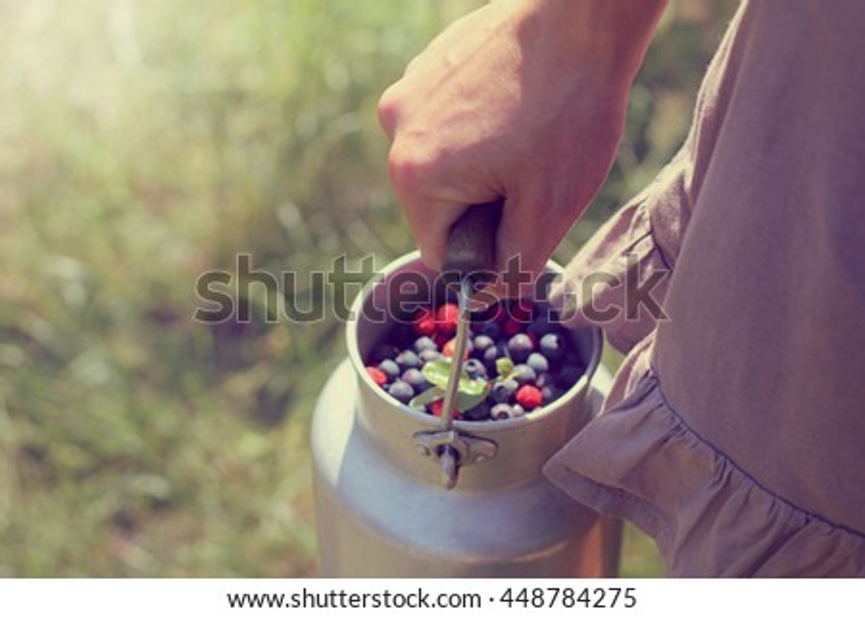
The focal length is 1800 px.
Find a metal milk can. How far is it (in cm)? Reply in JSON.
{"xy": [408, 477], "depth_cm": 87.0}
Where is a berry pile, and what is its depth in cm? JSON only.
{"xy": [491, 364], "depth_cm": 88.0}
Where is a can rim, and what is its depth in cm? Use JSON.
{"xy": [462, 421], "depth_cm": 81.9}
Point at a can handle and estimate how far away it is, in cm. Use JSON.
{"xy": [466, 281], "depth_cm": 76.0}
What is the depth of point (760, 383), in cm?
72.6
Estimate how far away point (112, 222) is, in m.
1.259
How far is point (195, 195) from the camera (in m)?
1.290
